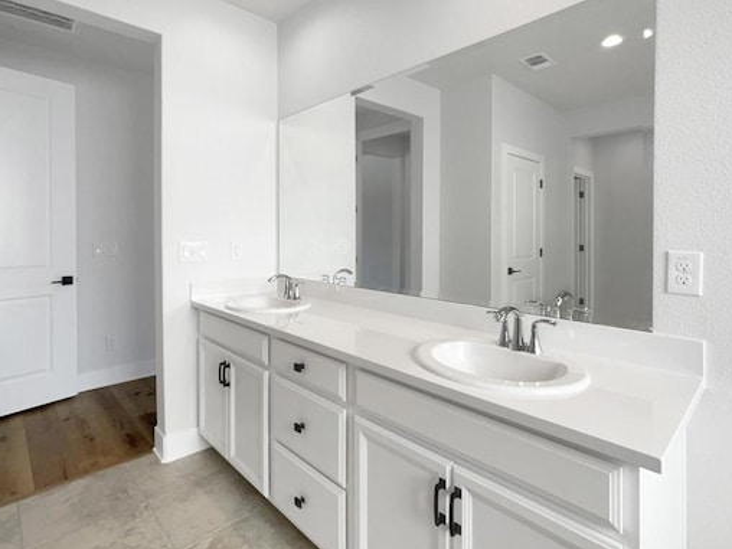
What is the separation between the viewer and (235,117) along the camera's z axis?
95.7 inches

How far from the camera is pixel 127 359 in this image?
135 inches

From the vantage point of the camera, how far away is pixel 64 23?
2584mm

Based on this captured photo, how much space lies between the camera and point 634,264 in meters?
1.23

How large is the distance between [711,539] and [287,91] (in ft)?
8.75

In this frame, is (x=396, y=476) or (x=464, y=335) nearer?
(x=396, y=476)

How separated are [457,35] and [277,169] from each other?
138 cm

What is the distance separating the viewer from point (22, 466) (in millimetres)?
2166

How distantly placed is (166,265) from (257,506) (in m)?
1.25

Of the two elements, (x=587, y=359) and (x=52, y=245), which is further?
(x=52, y=245)

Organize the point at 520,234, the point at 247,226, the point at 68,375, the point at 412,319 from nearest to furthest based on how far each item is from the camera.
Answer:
the point at 520,234 → the point at 412,319 → the point at 247,226 → the point at 68,375

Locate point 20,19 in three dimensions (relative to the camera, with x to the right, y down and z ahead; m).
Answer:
(-2.06, -1.52, 2.54)

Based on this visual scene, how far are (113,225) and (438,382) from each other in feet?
10.6

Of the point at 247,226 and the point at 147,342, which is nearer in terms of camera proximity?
the point at 247,226

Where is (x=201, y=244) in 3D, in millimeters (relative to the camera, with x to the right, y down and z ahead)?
(-901, -164, 2315)

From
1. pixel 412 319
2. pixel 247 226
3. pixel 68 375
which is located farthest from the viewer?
pixel 68 375

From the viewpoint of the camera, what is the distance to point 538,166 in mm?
1482

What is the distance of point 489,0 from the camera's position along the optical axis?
151cm

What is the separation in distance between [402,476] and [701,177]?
1.12 meters

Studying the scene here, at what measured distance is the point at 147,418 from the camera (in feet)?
8.95

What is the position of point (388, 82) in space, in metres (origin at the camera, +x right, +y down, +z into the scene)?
(0.10, -0.87, 1.92)

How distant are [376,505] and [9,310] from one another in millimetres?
2738

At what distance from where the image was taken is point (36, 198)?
276cm
